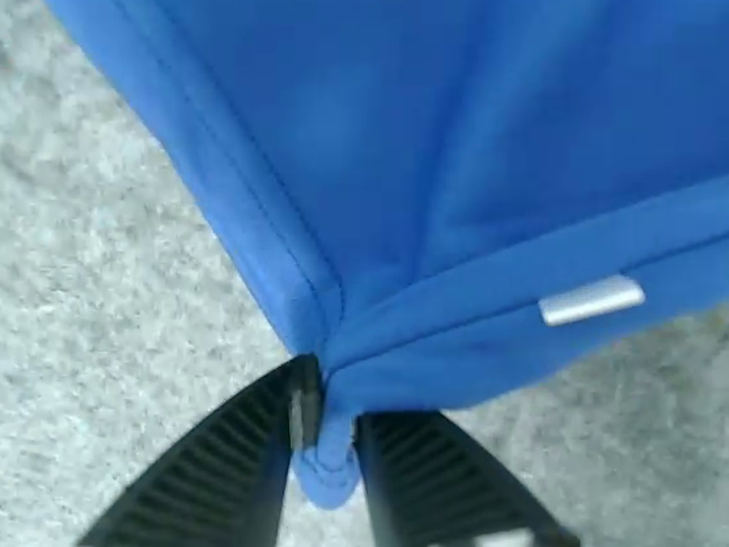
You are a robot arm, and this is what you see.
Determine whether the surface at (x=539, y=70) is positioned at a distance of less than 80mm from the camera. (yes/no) No.
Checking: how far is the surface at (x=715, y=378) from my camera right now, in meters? 0.18
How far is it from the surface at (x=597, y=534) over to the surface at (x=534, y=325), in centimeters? 13
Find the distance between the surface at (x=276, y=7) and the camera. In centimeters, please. 12
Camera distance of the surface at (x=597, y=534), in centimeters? 21
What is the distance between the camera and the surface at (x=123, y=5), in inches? 5
